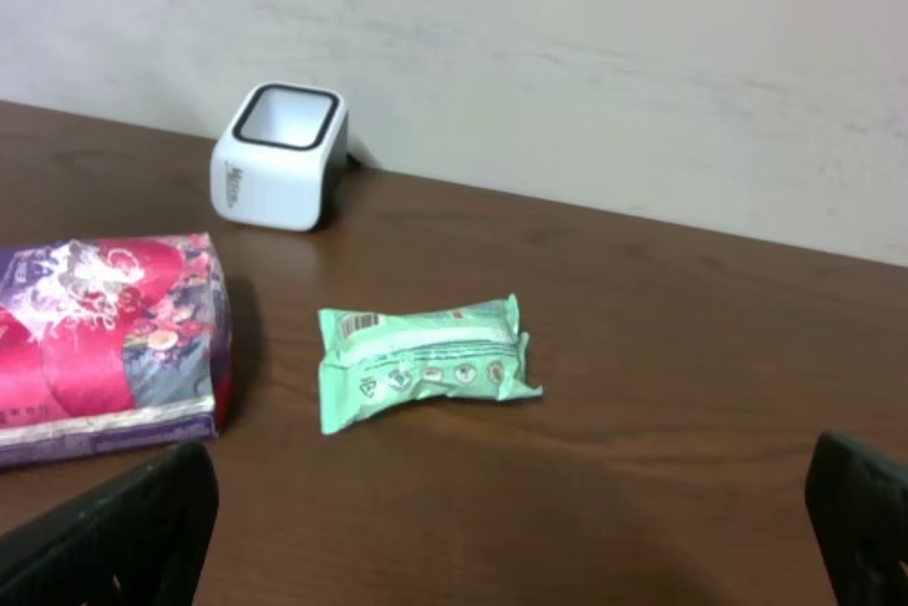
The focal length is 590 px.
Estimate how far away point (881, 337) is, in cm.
48.2
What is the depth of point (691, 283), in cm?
51.0
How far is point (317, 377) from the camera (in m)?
0.341
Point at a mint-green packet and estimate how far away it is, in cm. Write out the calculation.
Position in the image: (406, 359)
Edge pixels: (319, 372), (523, 356)
Span in pixels = √((523 − 319)² + (372 − 356)²) = 205 px
Actual span ≈ 11.4 cm
Distance from the camera = focal length × actual span ÷ span in pixels = 590 × 11.4 ÷ 205 = 32.8 cm
